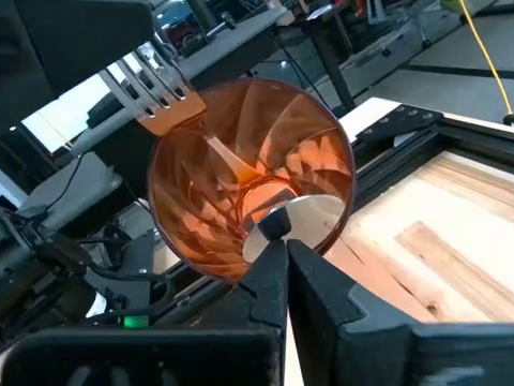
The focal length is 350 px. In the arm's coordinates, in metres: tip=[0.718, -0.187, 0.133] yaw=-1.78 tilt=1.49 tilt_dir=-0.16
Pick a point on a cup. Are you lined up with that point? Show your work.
Cup: pixel (248, 178)
Where the gripper would land if lowered straight down: below the picture
Gap right in the picture ≈ -0.010 m
Gap up in the picture ≈ 0.048 m
Picture right, in the arm's axes = (cos(yaw), sin(yaw)) = (cos(-1.78), sin(-1.78)) = (-0.208, -0.978)
Picture up, in the arm's axes = (-sin(yaw), cos(yaw)) = (0.978, -0.208)
Move = gap right × picture right + gap up × picture up = -0.010 × (-0.208, -0.978) + 0.048 × (0.978, -0.208) = (0.049, 0.000) m
Target = tip + move = (0.718, -0.187) + (0.049, 0.000) = (0.767, -0.187) m
Length of the move = √(0.049² + 0.000²) = 0.049 m
Lined up (within 0.02 m)? 0.049 ≥ 0.02, so no
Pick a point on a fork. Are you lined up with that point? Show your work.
Fork: pixel (155, 90)
Where the gripper would land if lowered straight down: below the picture
Gap right in the picture ≈ -0.025 m
Gap up in the picture ≈ 0.054 m
Picture right, in the arm's axes = (cos(yaw), sin(yaw)) = (cos(-1.78), sin(-1.78)) = (-0.208, -0.978)
Picture up, in the arm's axes = (-sin(yaw), cos(yaw)) = (0.978, -0.208)
Move = gap right × picture right + gap up × picture up = -0.025 × (-0.208, -0.978) + 0.054 × (0.978, -0.208) = (0.058, 0.013) m
Target = tip + move = (0.718, -0.187) + (0.058, 0.013) = (0.776, -0.174) m
Length of the move = √(0.058² + 0.013²) = 0.059 m
Lined up (within 0.02 m)? 0.059 ≥ 0.02, so no
